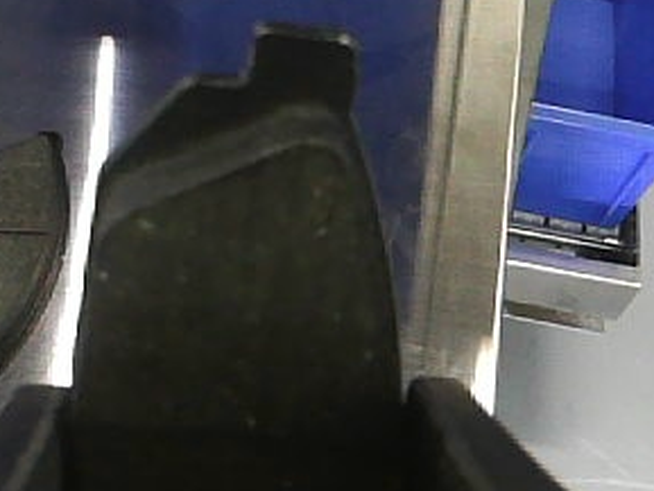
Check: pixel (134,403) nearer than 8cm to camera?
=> no
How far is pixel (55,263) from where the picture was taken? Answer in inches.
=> It's 17.1in away.
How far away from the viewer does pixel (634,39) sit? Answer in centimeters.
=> 131.0cm.
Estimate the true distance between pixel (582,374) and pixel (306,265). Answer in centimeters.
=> That's roughly 129.8cm.
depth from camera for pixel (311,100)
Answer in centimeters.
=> About 11.0cm from the camera.
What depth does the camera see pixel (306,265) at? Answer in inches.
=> Pixel (306,265) sits about 4.3in away.
